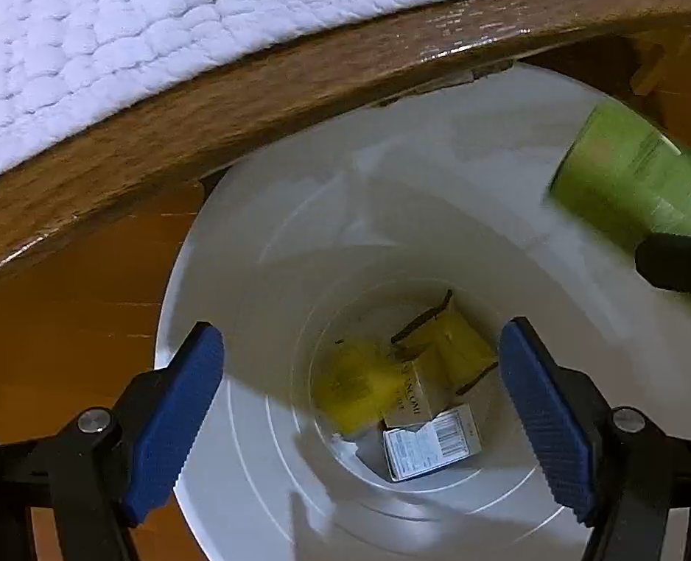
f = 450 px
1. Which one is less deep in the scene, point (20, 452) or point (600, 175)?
Point (20, 452) is the nearer one.
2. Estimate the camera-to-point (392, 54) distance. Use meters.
Looks like 0.093m.
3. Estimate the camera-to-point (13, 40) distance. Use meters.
Point (13, 40) sits about 0.089m away.
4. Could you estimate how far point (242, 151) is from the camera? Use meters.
Roughly 0.091m from the viewpoint.
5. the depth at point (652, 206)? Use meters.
It's 0.108m away.
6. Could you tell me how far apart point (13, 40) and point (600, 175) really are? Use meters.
It's about 0.176m.
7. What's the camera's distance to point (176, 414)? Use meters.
Maybe 0.090m.
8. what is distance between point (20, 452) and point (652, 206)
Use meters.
Best guess: 0.168m.
